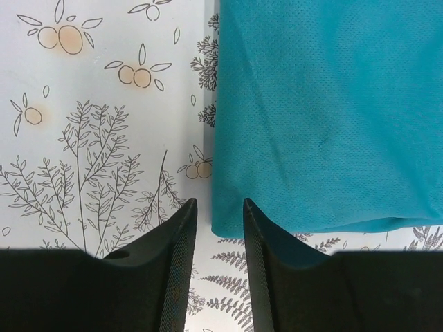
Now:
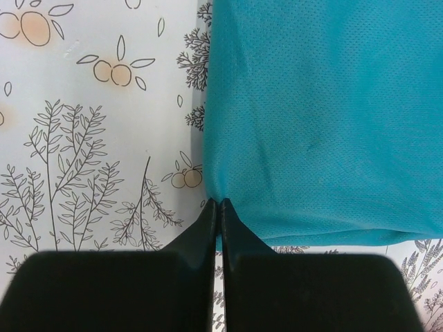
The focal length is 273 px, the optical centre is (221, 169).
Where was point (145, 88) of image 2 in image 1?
[162, 89]
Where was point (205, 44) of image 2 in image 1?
[215, 50]
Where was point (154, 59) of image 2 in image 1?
[170, 64]
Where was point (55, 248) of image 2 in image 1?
[82, 233]
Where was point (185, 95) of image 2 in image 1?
[198, 95]
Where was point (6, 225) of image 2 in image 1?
[41, 212]
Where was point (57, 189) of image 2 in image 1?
[85, 179]
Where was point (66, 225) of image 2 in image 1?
[92, 213]
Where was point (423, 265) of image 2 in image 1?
hidden
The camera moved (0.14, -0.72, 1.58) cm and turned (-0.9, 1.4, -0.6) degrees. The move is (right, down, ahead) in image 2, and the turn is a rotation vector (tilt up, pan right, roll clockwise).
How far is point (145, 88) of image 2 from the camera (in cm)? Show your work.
Same point in image 1: (162, 89)
Lens distortion: small
With the camera's turn undone = (162, 89) rotated by (0.9, -1.4, 0.6) degrees = (156, 83)
Parallax in x = 156 − 145 = 11 px
Pixels from centre = 156 − 221 = -65 px
Depth = (focal length × move right − pixels from centre × move ahead) / parallax = (273 × 0.14 − (-65) × 1.58) / 11 = (38.22 − (-102.7)) / 11 = 140.92 / 11 = 12.8 cm
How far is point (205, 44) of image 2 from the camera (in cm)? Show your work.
Same point in image 1: (215, 50)
Lens distortion: small
With the camera's turn undone = (215, 50) rotated by (0.9, -1.4, 0.6) degrees = (210, 45)
Parallax in x = 210 − 205 = 5 px, too small to triangulate
Depth ≈ 12.6 cm
